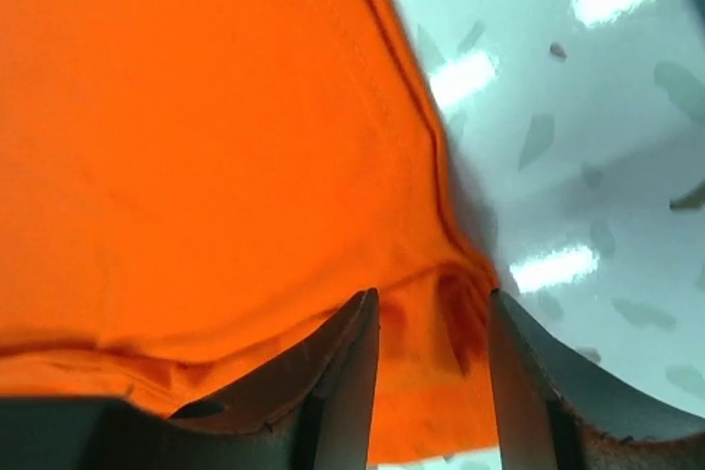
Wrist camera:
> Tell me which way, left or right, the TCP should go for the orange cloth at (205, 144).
Left.
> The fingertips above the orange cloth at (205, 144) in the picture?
No.
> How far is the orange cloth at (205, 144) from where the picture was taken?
Roughly 21.8 centimetres.
